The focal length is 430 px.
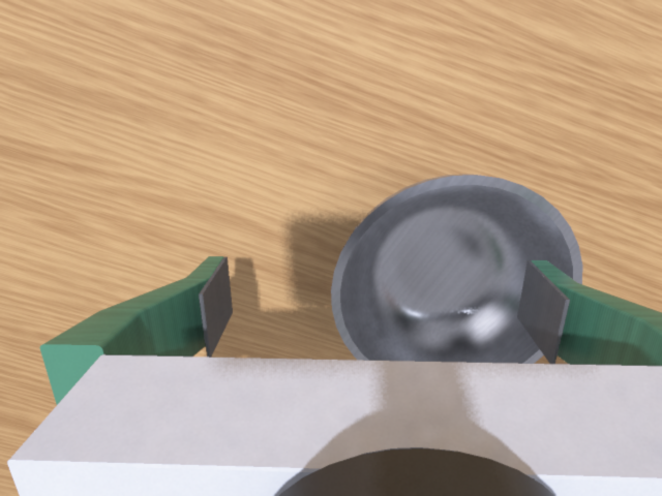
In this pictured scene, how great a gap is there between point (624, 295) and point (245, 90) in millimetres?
167

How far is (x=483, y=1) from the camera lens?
0.444 ft

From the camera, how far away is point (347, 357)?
7.47 inches

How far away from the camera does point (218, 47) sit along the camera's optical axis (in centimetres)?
14.2

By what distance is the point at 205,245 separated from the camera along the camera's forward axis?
0.170 metres

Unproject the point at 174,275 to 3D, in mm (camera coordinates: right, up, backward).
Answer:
(-63, -11, -175)

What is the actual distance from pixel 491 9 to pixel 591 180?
7.0cm

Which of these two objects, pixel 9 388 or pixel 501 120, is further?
pixel 9 388

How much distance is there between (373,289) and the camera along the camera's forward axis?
168 millimetres

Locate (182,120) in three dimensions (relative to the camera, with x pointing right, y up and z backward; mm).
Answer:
(-52, 45, -151)

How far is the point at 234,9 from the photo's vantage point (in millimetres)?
137

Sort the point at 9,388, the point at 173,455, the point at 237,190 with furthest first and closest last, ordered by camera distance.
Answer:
1. the point at 9,388
2. the point at 237,190
3. the point at 173,455

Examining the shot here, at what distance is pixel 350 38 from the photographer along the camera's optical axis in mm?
140

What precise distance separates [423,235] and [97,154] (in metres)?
0.122

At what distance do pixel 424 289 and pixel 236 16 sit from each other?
118 mm

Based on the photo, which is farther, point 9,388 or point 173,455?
point 9,388

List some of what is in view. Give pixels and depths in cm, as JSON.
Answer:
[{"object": "bowl", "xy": [448, 272], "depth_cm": 16.8}]

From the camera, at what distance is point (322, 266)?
17.2 centimetres
